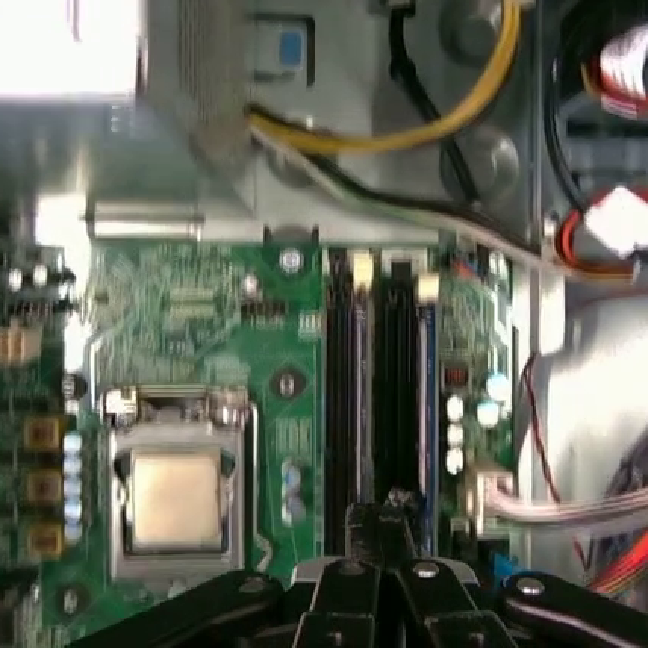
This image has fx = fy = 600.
Do you know how wide the processor socket at [176, 488] is? [m] Round it.
0.03 metres
The processor socket at [176, 488] is how far from the camera? [m] Round it.
0.20 metres
